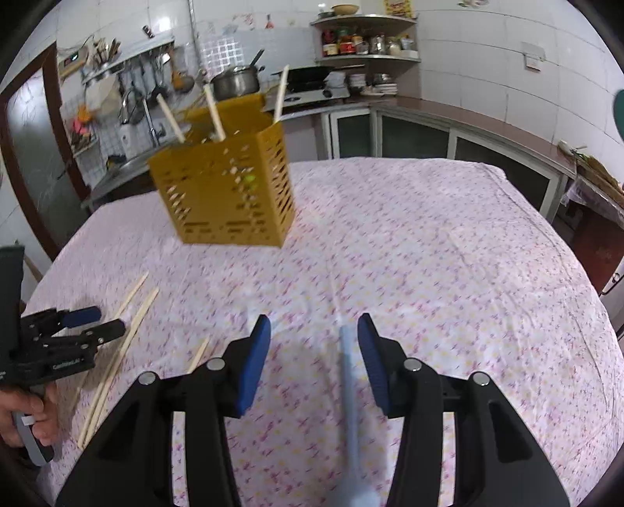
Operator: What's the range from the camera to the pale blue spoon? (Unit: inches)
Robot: 5.9 in
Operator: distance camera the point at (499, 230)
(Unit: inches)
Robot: 9.6 in
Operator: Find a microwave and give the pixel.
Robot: not found
